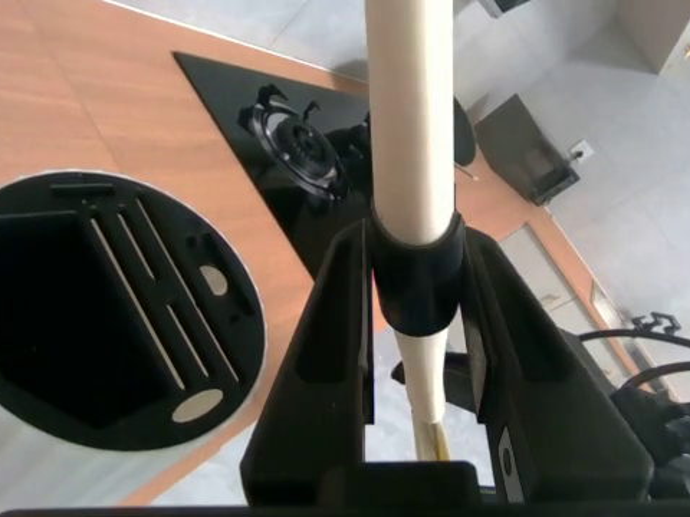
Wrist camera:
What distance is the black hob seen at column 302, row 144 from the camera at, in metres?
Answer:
0.694 m
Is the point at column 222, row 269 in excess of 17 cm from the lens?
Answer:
Yes
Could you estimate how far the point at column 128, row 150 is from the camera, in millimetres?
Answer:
502 mm
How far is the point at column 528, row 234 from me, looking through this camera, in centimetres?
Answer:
155.0 cm
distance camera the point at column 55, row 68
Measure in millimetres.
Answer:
491 mm
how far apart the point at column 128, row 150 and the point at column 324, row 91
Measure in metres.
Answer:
0.476 m
